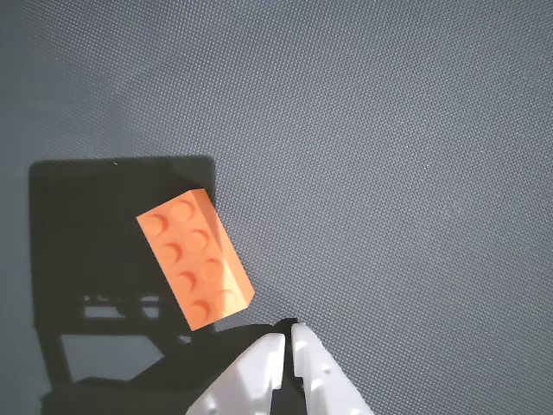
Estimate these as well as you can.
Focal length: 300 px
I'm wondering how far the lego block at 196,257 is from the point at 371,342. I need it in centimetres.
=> Around 5.8 centimetres
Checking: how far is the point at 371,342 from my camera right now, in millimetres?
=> Around 90 millimetres
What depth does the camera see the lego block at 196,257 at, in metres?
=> Around 0.077 metres
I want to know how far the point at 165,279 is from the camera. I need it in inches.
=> Around 3.8 inches
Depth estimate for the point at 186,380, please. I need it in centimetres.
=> Around 9.6 centimetres
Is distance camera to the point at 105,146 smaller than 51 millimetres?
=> Nope
